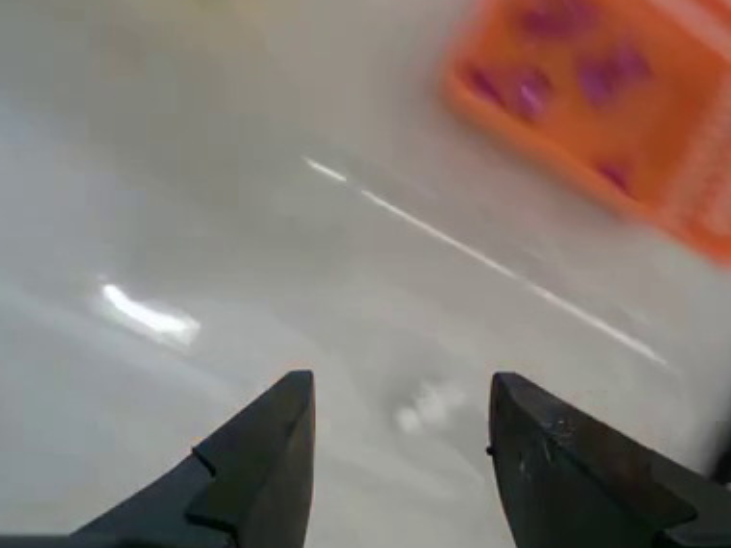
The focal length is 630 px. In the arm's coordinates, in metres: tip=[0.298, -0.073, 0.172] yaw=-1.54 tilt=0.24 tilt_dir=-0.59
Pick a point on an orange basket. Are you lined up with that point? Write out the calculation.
Orange basket: at (651, 68)
Where the gripper would land: (326, 281)
Error right in the picture ≈ 0.157 m
Error up in the picture ≈ 0.099 m
Picture right, in the arm's axes = (cos(yaw), sin(yaw)) = (cos(-1.54), sin(-1.54)) = (0.031, -1.000)
Picture up, in the arm's axes = (-sin(yaw), cos(yaw)) = (1.000, 0.031)
Move = error right × picture right + error up × picture up = 0.157 × (0.031, -1.000) + 0.099 × (1.000, 0.031) = (0.104, -0.154) m
Target = tip + move = (0.298, -0.073) + (0.104, -0.154) = (0.402, -0.227) m
Distance to move = √(0.104² + (-0.154)²) = 0.186 m
Lined up (within 0.02 m)? 0.186 ≥ 0.02, so no
